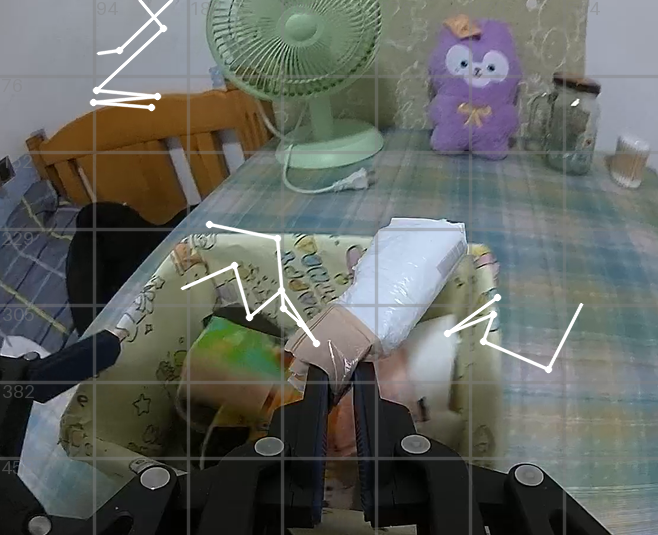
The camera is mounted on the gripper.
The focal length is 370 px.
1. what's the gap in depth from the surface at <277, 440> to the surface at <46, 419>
0.156 m
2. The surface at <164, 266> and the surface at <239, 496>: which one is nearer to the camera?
the surface at <239, 496>
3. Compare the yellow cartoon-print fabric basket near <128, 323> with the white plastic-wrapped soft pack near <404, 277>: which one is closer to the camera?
the white plastic-wrapped soft pack
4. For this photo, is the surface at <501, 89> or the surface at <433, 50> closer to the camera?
the surface at <501, 89>
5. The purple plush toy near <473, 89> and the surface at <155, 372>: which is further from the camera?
the purple plush toy near <473, 89>
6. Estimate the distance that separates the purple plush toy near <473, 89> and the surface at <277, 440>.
0.503 m
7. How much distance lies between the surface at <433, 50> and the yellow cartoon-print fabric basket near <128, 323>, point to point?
0.569 m
